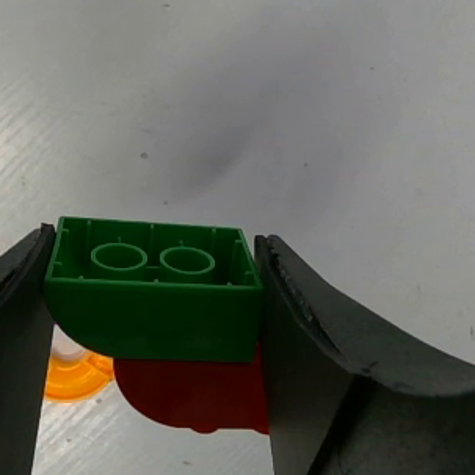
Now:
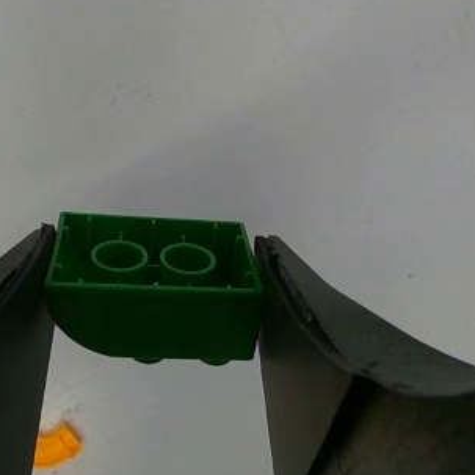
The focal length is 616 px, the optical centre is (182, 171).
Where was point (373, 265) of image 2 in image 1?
[462, 52]
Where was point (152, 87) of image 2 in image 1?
out of view
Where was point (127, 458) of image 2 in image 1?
hidden
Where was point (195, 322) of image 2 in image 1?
moved
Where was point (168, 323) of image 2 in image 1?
moved
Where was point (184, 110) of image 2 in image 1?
out of view
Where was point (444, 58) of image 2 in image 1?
out of view
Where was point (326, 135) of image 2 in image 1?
out of view
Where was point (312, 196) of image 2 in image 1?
out of view
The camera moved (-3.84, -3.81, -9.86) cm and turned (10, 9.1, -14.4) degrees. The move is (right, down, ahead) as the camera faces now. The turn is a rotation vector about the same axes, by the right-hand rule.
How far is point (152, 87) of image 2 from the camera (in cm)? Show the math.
Same point in image 1: out of view, so can't triangulate
Estimated depth ≈ 36.5 cm
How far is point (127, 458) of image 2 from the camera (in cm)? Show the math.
Same point in image 1: hidden, so can't triangulate
Estimated depth ≈ 35.0 cm
